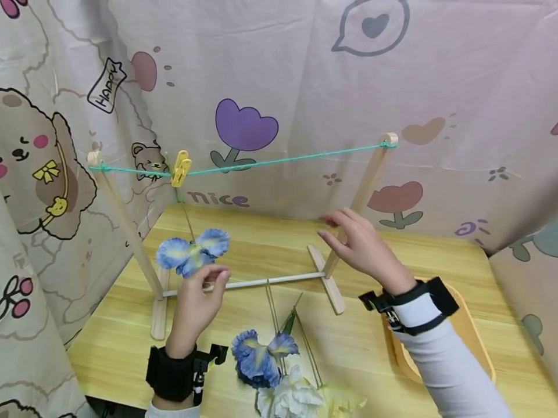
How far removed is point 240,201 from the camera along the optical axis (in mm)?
843

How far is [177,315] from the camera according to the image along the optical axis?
0.361 metres

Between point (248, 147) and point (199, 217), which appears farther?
point (199, 217)

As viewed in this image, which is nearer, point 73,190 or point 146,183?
point 73,190

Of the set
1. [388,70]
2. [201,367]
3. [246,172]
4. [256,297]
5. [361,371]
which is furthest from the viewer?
[246,172]

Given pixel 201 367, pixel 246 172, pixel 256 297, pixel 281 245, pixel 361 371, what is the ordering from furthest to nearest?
pixel 281 245 > pixel 246 172 > pixel 256 297 > pixel 361 371 > pixel 201 367

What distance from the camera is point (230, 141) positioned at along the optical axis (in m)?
0.634

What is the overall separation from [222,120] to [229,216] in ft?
1.224

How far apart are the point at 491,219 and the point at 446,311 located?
1.900ft

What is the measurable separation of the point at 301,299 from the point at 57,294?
0.527 meters

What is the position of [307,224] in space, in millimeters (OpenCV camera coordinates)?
(90, 54, 872)

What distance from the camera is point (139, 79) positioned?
0.514 metres

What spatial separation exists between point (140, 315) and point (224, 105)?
0.564 m

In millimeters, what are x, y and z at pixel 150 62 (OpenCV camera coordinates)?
(-246, -310, 490)

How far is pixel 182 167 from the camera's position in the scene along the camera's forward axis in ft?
1.101

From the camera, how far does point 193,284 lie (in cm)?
37.2

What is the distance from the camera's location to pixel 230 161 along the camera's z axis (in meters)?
0.679

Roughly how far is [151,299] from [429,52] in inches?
31.29

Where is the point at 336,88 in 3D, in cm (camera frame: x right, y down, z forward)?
(10.5, -25.1, 50.9)

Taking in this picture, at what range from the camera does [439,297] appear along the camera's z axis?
0.353m

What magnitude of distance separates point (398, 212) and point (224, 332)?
58.6cm

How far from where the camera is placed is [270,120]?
583 mm
